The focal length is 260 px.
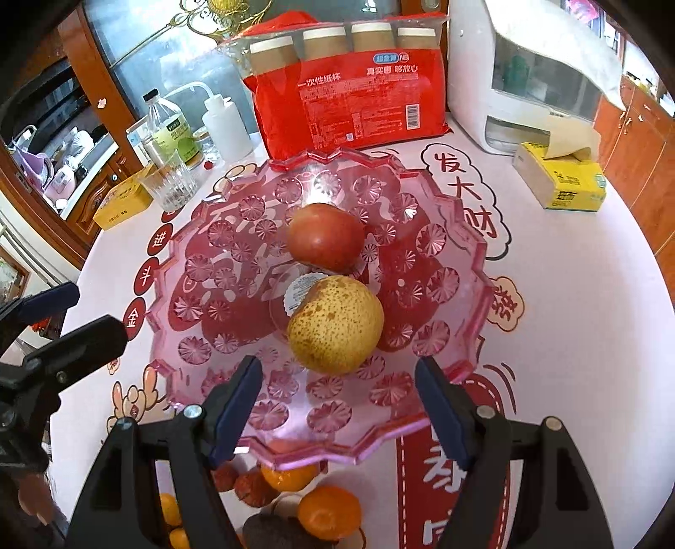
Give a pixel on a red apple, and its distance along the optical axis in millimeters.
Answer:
(326, 237), 200 millimeters

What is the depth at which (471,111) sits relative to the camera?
280mm

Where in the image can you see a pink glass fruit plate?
(177,270)

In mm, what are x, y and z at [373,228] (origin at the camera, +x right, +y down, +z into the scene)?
(34, -61, 245)

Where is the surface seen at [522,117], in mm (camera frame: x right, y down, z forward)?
(252, -238, 225)

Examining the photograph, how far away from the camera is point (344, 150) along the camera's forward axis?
0.233 meters

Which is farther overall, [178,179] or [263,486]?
[178,179]

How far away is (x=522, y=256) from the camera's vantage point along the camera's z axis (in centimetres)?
22.7

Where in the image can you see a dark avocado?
(270, 530)

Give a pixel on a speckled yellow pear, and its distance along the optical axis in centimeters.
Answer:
(336,324), 15.6 centimeters

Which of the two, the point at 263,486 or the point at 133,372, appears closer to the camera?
the point at 263,486

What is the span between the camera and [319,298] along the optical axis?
0.166 m

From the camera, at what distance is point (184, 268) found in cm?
21.3

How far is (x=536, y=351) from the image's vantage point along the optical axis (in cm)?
18.1

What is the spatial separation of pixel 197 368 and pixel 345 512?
0.496 feet

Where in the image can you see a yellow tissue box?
(561, 182)

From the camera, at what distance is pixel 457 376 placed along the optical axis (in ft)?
0.413

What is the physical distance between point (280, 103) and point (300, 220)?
0.605ft

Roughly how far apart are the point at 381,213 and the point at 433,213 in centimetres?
5.4

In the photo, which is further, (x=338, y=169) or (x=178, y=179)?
(x=178, y=179)

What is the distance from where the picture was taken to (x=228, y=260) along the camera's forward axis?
0.247m

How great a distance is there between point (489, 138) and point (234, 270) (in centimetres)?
39.3
